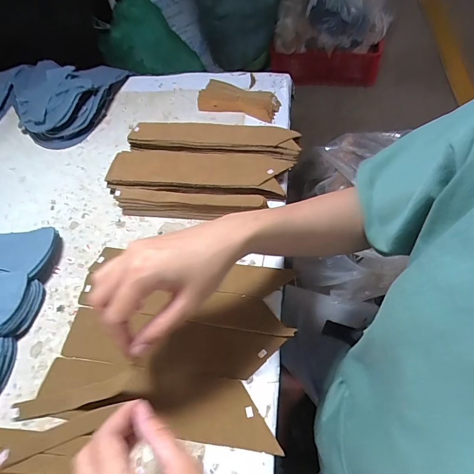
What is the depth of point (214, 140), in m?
0.480
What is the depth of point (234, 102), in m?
0.552
